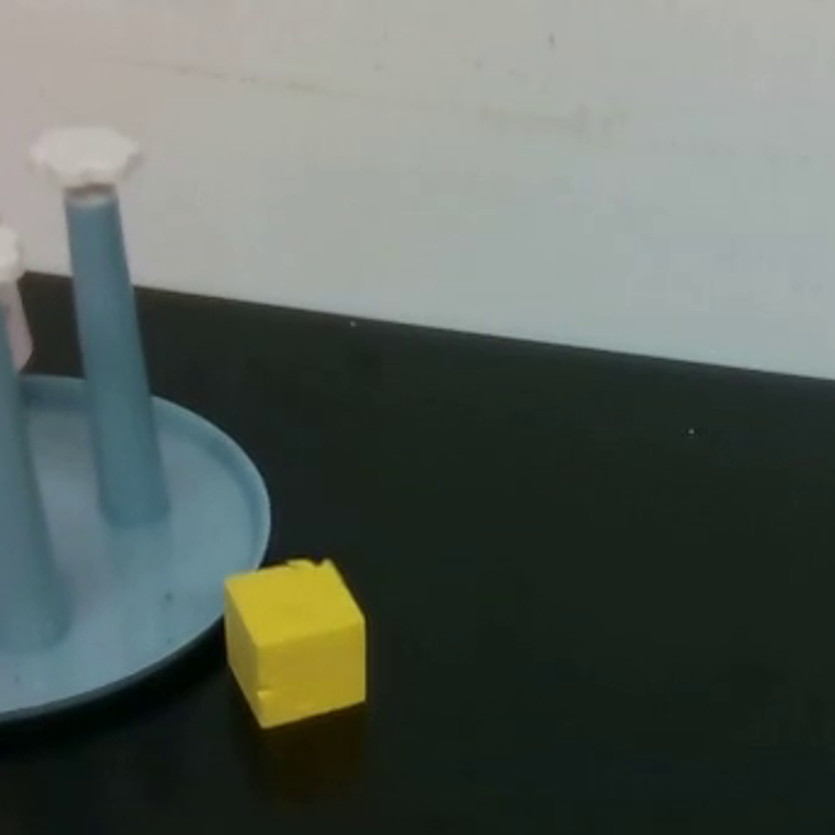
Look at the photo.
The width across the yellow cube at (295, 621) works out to 3.4 centimetres.
